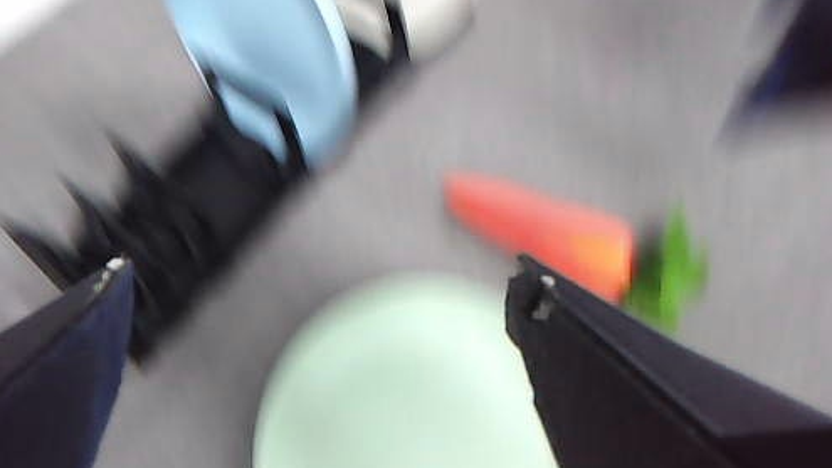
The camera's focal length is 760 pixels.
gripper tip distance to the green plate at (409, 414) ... 0.38 m
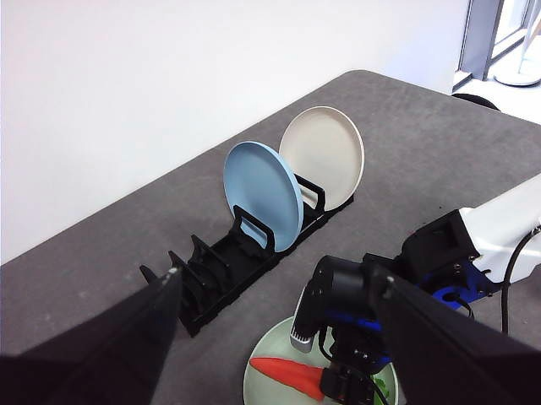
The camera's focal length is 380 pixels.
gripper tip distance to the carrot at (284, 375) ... 0.44 m
